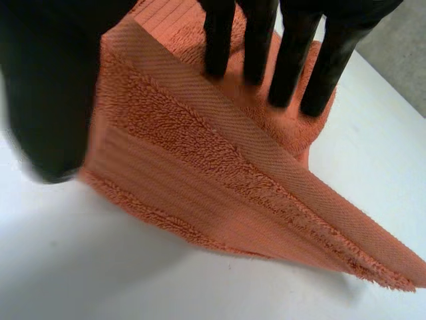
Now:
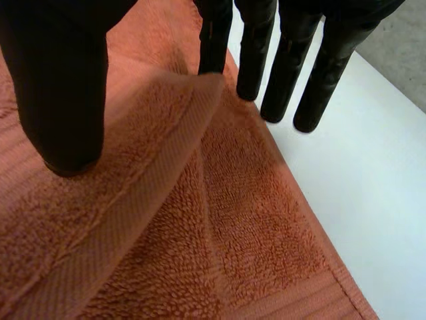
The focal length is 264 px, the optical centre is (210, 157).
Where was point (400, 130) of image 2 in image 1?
[412, 141]
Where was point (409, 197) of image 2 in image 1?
[416, 188]
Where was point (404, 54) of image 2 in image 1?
[420, 78]
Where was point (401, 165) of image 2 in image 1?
[412, 167]
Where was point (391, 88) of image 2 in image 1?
[407, 106]
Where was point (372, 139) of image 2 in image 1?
[391, 147]
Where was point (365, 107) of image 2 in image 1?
[386, 122]
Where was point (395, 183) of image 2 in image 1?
[407, 179]
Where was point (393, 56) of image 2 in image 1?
[410, 79]
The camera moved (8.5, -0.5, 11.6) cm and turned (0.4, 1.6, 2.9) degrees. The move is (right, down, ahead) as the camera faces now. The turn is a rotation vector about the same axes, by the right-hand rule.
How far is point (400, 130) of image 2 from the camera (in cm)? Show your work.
In image 1: (412, 141)
Lens distortion: small
With the camera's turn undone = (412, 141) rotated by (-0.4, -1.6, -2.9) degrees = (399, 133)
Parallax in y = 133 - 130 = 3 px, too small to triangulate
Estimated depth: about 34.0 cm
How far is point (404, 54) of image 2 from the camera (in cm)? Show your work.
In image 1: (420, 78)
Lens distortion: small
With the camera's turn undone = (420, 78) rotated by (-0.4, -1.6, -2.9) degrees = (404, 72)
Parallax in y = 72 - 54 = 18 px
Pixels from centre = 72 - 157 = -85 px
Depth = (focal length * move down - pixels from centre * move ahead) / parallax = (264 * (-0.5) - (-85) * 11.6) / 18 = (-132 - (-986)) / 18 = 854 / 18 = 47.4 cm
